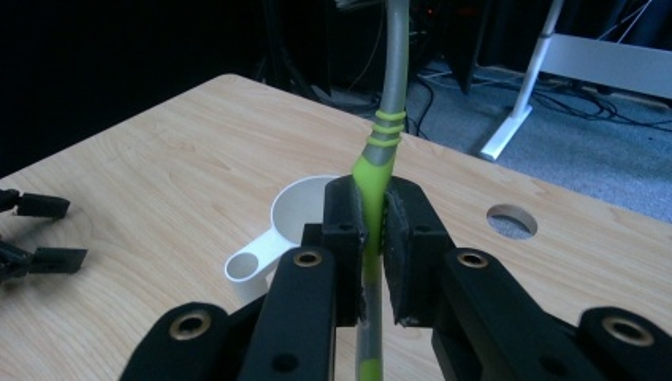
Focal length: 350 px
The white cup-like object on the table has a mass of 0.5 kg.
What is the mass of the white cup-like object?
Its mass is 0.5 kg.
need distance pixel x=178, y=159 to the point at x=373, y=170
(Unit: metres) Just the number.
0.426
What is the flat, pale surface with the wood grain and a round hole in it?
It is a wooden-looking table top.
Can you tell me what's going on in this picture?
A black robot gripper holds a slim grey-and-green handle upright over a light wooden table, with a white cup-like object behind it and another gripper's tips at the left.
